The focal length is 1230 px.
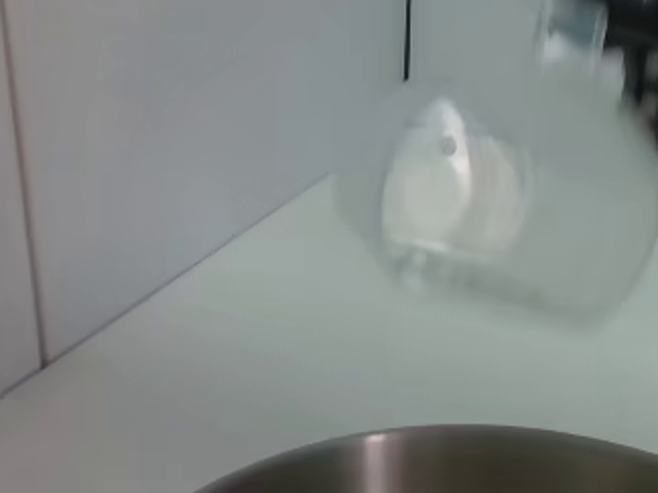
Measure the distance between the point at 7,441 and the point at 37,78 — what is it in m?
0.157

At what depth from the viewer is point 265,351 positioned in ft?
1.990

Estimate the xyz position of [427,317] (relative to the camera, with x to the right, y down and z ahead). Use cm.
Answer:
(5.1, 3.7, 63.8)

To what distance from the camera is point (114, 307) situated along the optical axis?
63.4cm

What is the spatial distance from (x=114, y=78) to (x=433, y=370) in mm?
205

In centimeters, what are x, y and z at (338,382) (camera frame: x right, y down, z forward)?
(0.4, 6.4, 58.0)

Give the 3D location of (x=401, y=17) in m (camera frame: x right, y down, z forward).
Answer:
(0.051, -0.161, 0.867)

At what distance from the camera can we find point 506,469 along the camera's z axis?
38.1 cm

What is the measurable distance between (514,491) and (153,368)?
257 mm

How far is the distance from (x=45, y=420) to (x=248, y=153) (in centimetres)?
22.4

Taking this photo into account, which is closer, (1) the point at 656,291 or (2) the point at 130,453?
(2) the point at 130,453

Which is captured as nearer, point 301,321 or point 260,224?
point 301,321

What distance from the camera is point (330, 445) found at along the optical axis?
1.218 ft

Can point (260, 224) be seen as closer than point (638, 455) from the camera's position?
No

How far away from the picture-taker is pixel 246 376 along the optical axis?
587mm

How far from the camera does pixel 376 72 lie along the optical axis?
84.9cm

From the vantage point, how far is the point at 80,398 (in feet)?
1.872

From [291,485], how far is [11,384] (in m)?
0.250

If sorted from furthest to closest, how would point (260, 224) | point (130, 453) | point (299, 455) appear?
1. point (260, 224)
2. point (130, 453)
3. point (299, 455)

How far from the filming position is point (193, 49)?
64.6cm

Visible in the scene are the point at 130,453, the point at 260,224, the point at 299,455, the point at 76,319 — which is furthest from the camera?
the point at 260,224

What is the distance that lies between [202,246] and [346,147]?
17.4cm

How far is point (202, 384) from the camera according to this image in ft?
1.907
